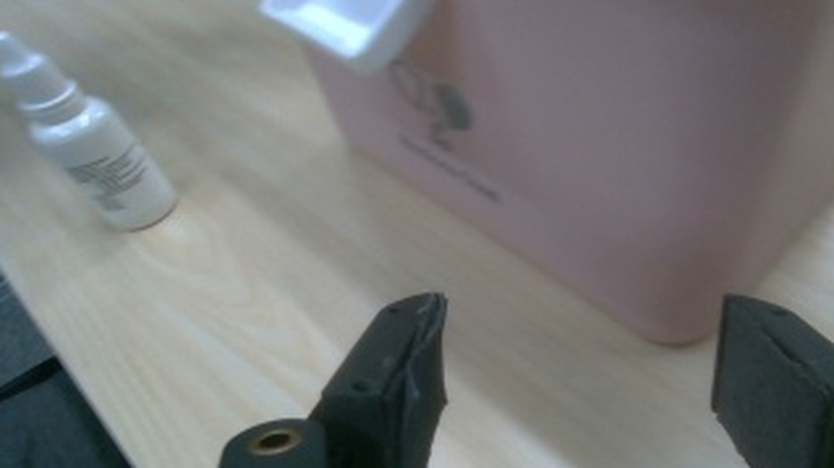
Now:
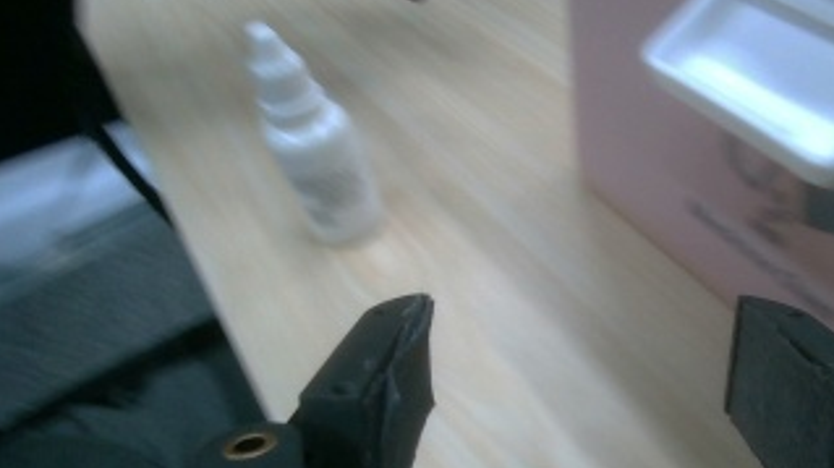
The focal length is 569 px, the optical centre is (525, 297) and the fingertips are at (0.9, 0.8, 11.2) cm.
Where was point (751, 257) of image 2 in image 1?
[443, 167]
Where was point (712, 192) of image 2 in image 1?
[405, 121]
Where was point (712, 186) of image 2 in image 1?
[403, 117]
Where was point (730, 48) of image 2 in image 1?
out of view
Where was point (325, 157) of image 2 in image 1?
[95, 147]
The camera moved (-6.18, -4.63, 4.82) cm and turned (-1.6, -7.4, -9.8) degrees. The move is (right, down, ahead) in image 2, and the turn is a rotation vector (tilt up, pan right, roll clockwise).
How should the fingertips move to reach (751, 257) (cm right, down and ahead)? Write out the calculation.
Match in image 1: (443, 167)
Lens distortion: small
Without the rotation = (443, 167) rotated by (1.6, 7.4, 9.8) degrees = (541, 145)
Shift in x = 541 - 751 = -210 px
Pixels from centre = 541 - 525 = 16 px
Depth = (focal length * move right - pixels from centre * move ahead) / shift = (569 * (-6.18) - 16 * 4.82) / (-210) = (-3516.42 - 77.12) / (-210) = -3593.54 / (-210) = 17.1 cm
Right of the camera = (x - centre x) * depth / focal length = (751 - 525) * 17.1 / 569 = 6.8 cm
Down from the camera = (y - centre y) * depth / focal length = (257 - 297) * 17.1 / 569 = -1.2 cm
Offset = (right, down, depth) - fingertips = (6.8, -1.2, 17.1) - (0.9, 0.8, 11.2) = (5.9, -2.0, 5.9) cm
Between the fingers? no
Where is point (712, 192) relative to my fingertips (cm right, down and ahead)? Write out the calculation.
Match in image 1: (405, 121)
Lens distortion: small
Without the rotation = (405, 121) rotated by (1.6, 7.4, 9.8) degrees = (512, 95)
Shift in x = 512 - 712 = -200 px
Pixels from centre = 512 - 525 = -13 px
Depth = (focal length * move right - pixels from centre * move ahead) / shift = (569 * (-6.18) - (-13) * 4.82) / (-200) = (-3516.42 - (-62.66)) / (-200) = -3453.76 / (-200) = 17.3 cm
Right of the camera = (x - centre x) * depth / focal length = (712 - 525) * 17.3 / 569 = 5.7 cm
Down from the camera = (y - centre y) * depth / focal length = (192 - 297) * 17.3 / 569 = -3.2 cm
Offset = (right, down, depth) - fingertips = (5.7, -3.2, 17.3) - (0.9, 0.8, 11.2) = (4.8, -4.0, 6.1) cm
Between the fingers? no
